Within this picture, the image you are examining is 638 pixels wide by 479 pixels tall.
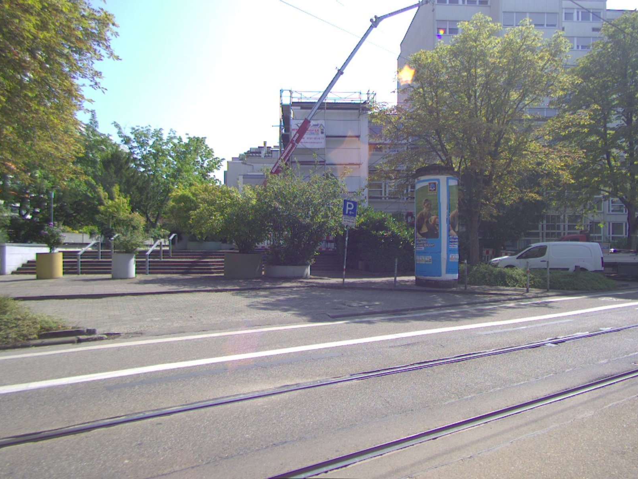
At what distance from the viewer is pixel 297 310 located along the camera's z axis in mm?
9560

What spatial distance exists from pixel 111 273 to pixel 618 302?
17047mm

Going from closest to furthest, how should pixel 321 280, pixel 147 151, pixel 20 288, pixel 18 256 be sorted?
pixel 20 288
pixel 321 280
pixel 18 256
pixel 147 151

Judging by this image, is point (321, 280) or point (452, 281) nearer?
point (452, 281)

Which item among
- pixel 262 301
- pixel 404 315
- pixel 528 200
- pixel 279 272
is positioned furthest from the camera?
pixel 528 200

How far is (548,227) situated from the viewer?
32.4 metres

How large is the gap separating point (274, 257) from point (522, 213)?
15440 millimetres

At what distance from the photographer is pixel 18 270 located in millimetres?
17477

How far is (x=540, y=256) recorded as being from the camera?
17.5 metres

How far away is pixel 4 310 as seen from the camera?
6541 mm

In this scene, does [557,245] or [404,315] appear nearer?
[404,315]

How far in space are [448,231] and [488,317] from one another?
5.65 m

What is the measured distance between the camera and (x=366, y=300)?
1122 cm

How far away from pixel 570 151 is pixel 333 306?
11.4m

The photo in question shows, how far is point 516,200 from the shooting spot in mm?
22252

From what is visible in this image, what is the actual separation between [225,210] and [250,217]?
1.15 m

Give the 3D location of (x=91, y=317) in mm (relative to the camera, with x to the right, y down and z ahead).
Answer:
(-4988, 1633, 8546)

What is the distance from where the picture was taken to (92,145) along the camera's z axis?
3645cm

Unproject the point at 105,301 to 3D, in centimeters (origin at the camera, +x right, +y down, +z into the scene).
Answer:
(-567, 158, 1033)

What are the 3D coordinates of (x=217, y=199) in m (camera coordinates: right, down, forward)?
(-4.13, -1.55, 15.88)

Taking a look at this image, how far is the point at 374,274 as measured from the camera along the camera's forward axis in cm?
1868

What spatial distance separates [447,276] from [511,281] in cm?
310

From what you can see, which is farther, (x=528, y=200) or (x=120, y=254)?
(x=528, y=200)
